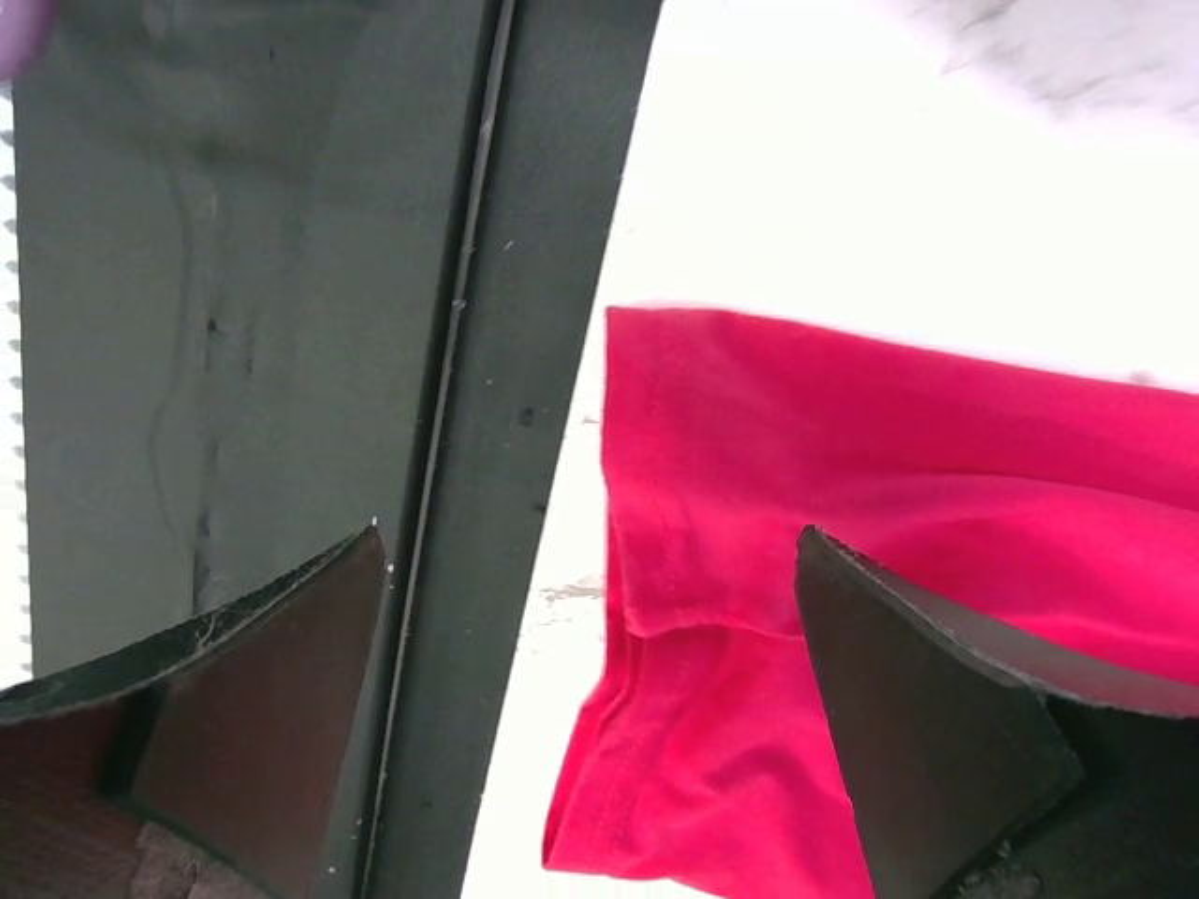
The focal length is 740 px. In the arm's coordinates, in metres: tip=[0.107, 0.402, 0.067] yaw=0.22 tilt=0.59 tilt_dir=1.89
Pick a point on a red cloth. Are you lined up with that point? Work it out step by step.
Red cloth: at (1031, 495)
Where the gripper would land: (598, 489)
Gap right in the image: about 0.109 m
Gap up in the image: about -0.001 m
Image right, in the arm's axes = (cos(yaw), sin(yaw)) = (cos(0.22), sin(0.22)) = (0.976, 0.218)
Image up, in the arm's axes = (-sin(yaw), cos(yaw)) = (-0.218, 0.976)
Move = gap right * image right + gap up * image up = 0.109 * (0.976, 0.218) + (-0.001) * (-0.218, 0.976) = (0.107, 0.023) m
Goal = tip + move = (0.107, 0.402) + (0.107, 0.023) = (0.214, 0.425) m
Distance to move = sqrt(0.107^2 + 0.023^2) = 0.109 m
Lined up (within 0.02 m)? 0.109 >= 0.02, so no
